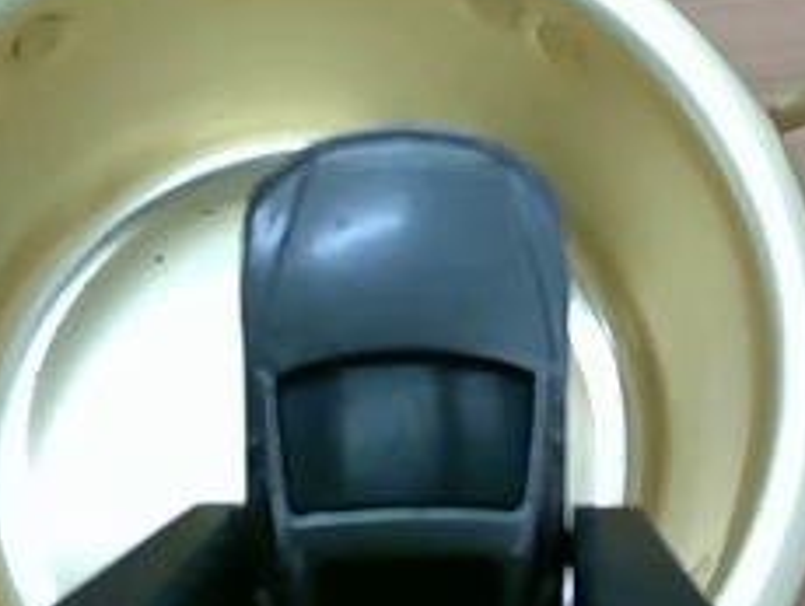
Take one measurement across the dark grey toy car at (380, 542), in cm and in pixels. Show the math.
Real size ~ 2.3 cm
Endpoints: (264, 542), (565, 542)
Size in pixels = 565 - 264 = 301 px
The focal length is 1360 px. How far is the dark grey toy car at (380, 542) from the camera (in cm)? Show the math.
Distance = focal length * real size / size in pixels = 1360 * 2.3 / 301 = 10.4 cm
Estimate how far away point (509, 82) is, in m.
0.254
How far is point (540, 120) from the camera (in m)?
0.254
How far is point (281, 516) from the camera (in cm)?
10.2
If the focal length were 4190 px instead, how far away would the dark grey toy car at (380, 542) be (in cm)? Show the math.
Distance = focal length * real size / size in pixels = 4190 * 2.3 / 301 = 32.0 cm
